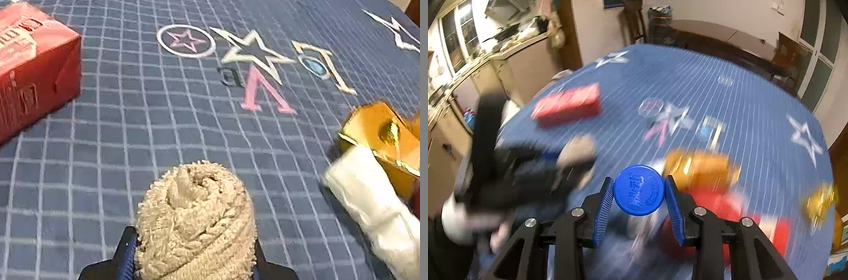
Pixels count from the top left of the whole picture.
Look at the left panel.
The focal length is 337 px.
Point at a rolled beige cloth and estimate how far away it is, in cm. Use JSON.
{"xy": [196, 273], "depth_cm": 8.9}
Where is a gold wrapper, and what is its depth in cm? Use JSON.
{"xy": [387, 136], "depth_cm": 15.7}
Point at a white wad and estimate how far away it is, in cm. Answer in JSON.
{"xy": [387, 218], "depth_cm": 13.4}
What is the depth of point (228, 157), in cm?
15.8
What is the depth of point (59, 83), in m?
0.143
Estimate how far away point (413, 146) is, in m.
0.152
